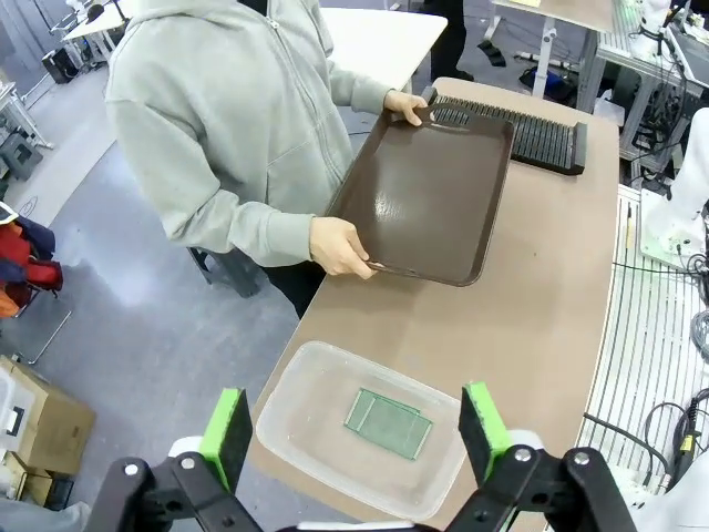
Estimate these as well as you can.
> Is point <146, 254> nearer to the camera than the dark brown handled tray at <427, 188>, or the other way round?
the dark brown handled tray at <427, 188>
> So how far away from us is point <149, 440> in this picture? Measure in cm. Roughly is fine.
about 158 cm
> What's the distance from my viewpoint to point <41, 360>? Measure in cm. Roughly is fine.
about 187 cm
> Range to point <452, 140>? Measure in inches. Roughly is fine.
about 30 in
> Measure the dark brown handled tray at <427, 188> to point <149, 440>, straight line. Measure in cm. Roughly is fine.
about 169 cm
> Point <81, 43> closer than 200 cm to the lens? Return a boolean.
false
